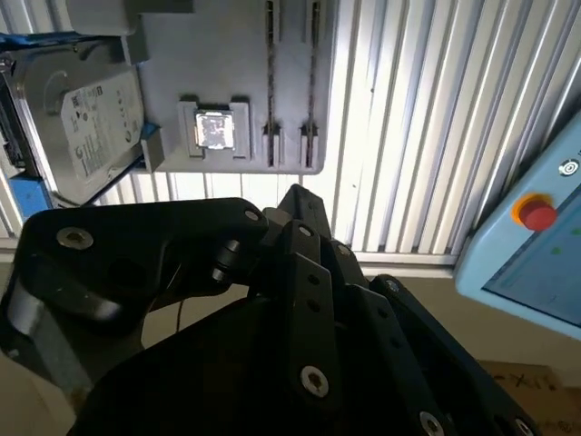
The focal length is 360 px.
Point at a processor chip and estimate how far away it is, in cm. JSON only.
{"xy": [214, 126], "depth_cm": 33.2}
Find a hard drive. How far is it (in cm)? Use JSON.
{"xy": [71, 117], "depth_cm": 23.0}
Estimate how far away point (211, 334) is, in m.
0.072
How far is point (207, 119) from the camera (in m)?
0.329
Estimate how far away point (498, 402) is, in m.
0.080
